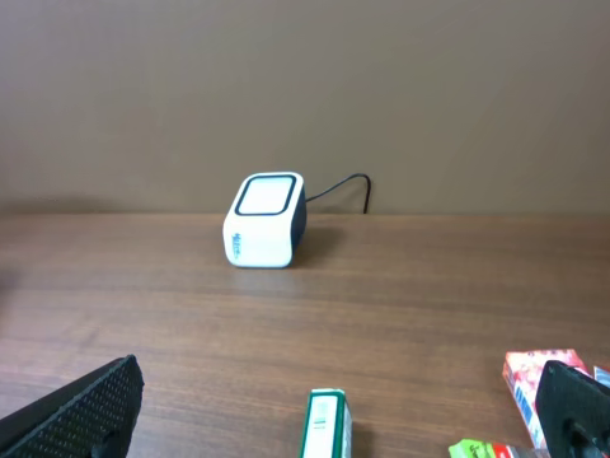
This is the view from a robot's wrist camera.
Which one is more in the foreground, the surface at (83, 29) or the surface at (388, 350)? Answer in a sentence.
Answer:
The surface at (388, 350) is the nearer one.
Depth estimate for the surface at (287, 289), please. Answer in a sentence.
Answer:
The camera is 47.7 cm from the surface at (287, 289).
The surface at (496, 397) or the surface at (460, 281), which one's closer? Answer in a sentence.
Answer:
The surface at (496, 397) is closer to the camera.
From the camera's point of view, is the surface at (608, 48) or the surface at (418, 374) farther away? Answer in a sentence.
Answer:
I'd go with the surface at (608, 48).
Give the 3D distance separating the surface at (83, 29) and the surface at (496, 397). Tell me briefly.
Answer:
Around 72.7 cm.
